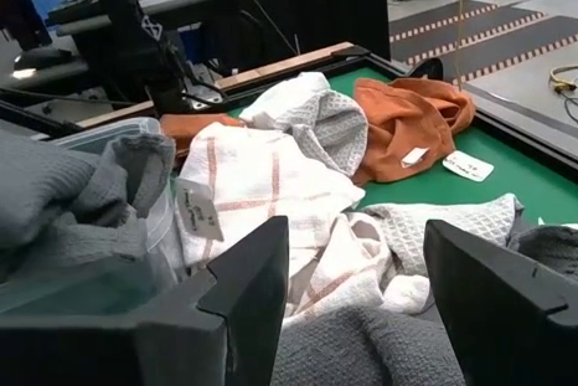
* **the white towel near (300, 108) offset from gripper (L/R):** 36mm to the left
* **fingers to the white towel near (300, 108) forward along the approach axis:** 361mm
* **the rust-orange towel near (419, 111) sideways distance from gripper:** 106mm to the right
* **the white tag near (460, 163) lateral offset from jaws:** 150mm to the right
* **end effector to the white tag near (460, 163) axial:** 343mm
